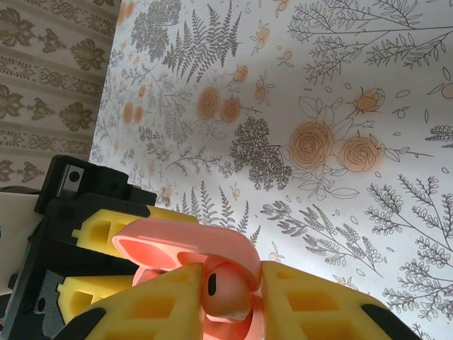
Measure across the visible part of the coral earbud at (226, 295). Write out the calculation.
Actual size ≈ 1.7 cm
Opposite edges: (226, 262), (226, 321)
Size in pixels = 321 - 262 = 59 px
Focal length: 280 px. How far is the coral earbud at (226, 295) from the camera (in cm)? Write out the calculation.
Depth = focal length · actual size / size in pixels = 280 · 1.7 / 59 = 8.1 cm
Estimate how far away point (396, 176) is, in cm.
18.5
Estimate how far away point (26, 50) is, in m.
0.542
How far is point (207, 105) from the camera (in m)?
0.331
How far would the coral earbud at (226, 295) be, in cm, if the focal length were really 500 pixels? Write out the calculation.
Depth = focal length · actual size / size in pixels = 500 · 1.7 / 59 = 14.4 cm
